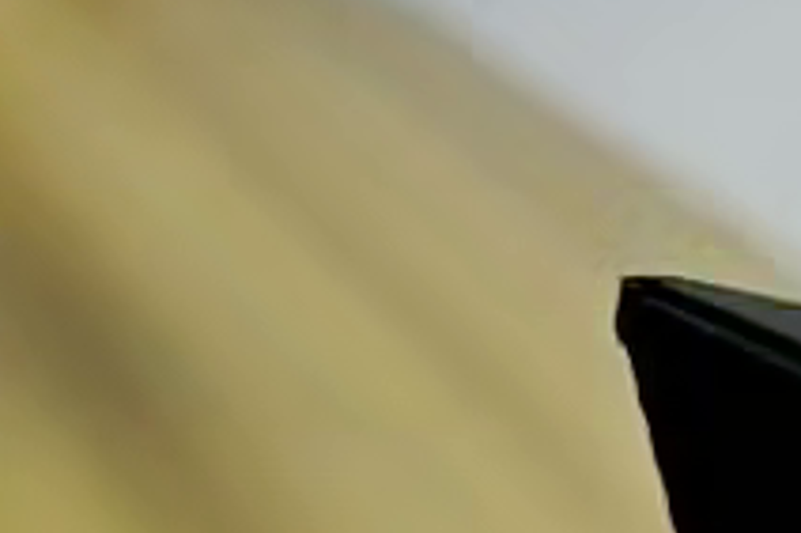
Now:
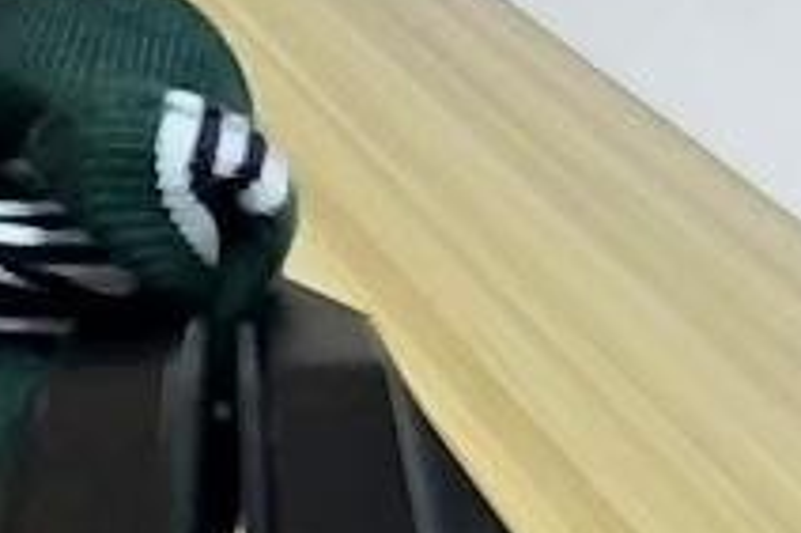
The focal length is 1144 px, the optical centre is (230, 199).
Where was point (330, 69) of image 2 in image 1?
[243, 126]
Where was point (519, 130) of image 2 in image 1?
[420, 185]
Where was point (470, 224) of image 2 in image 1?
[369, 258]
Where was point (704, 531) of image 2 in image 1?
[573, 510]
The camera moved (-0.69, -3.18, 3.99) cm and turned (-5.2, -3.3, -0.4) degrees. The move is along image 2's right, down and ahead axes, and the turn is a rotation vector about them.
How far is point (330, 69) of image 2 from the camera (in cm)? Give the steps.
Match in image 1: (243, 126)
Lens distortion: small
Without the rotation = (243, 126) rotated by (5.2, 3.3, 0.4) degrees = (310, 21)
Disparity in y = 21 − 69 = -48 px
Pixels from centre = 21 − 199 = -178 px
Depth = (focal length × move down − pixels from centre × move ahead) / disparity = (1144 × (-3.18) − (-178) × 3.99) / (-48) = (-3637.92 − (-710.22)) / (-48) = -2927.7 / (-48) = 61.0 cm
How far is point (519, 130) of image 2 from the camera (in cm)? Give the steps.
Match in image 1: (420, 185)
Lens distortion: small
Without the rotation = (420, 185) rotated by (5.2, 3.3, 0.4) degrees = (490, 82)
Disparity in y = 82 − 130 = -48 px
Pixels from centre = 82 − 199 = -117 px
Depth = (focal length × move down − pixels from centre × move ahead) / disparity = (1144 × (-3.18) − (-117) × 3.99) / (-48) = (-3637.92 − (-466.83)) / (-48) = -3171.09 / (-48) = 66.1 cm
